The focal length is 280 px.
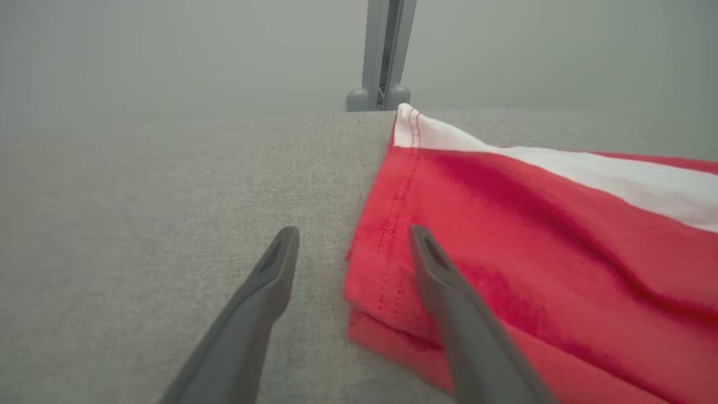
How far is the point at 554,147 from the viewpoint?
20.0 centimetres

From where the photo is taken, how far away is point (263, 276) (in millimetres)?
80

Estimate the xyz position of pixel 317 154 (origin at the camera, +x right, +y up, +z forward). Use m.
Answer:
(-0.026, 0.038, 0.174)

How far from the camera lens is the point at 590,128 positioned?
0.227m

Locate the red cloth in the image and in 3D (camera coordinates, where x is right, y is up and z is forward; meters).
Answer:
[533,225], at (0.081, -0.005, 0.125)

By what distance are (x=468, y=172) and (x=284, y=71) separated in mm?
400

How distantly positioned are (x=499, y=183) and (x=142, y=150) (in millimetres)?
210

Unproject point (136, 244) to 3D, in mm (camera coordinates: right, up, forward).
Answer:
(-103, -14, 124)

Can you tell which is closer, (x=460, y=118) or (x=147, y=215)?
(x=147, y=215)

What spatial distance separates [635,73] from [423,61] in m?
0.443

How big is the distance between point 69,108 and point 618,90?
1028mm

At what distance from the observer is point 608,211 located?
0.408 ft

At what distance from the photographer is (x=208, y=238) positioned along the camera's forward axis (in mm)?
128

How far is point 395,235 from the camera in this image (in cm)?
12.1

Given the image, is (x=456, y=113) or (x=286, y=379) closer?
(x=286, y=379)

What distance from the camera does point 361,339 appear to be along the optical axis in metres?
0.101

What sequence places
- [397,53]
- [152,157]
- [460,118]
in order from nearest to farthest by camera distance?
[152,157] < [460,118] < [397,53]

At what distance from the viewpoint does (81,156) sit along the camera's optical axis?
0.539 feet

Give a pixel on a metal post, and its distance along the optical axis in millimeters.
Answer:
[385, 51], 440 millimeters
